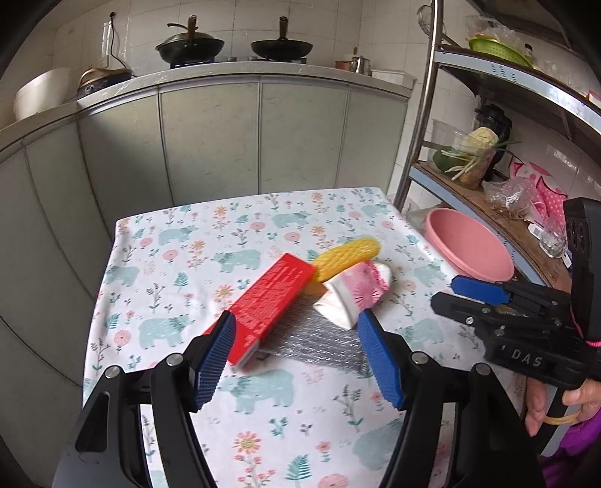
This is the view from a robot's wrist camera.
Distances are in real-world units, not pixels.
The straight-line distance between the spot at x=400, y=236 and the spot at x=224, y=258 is 11.1 inches.
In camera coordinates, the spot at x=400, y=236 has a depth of 14.4 inches.
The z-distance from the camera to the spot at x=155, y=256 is 11.1 inches.
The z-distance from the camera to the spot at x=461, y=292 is 7.0 inches.
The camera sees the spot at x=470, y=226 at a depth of 17.2 inches.
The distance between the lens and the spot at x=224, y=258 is 11.6 inches.
